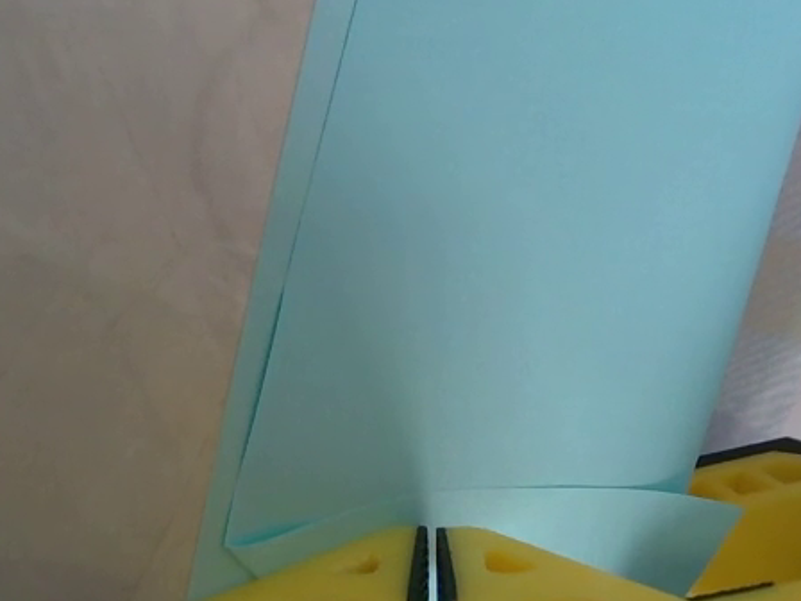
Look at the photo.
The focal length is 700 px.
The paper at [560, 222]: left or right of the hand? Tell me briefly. Right!
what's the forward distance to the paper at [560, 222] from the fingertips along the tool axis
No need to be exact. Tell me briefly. 2 cm along the approach axis.
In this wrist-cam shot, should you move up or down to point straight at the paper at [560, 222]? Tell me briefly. Up, in the camera frame.
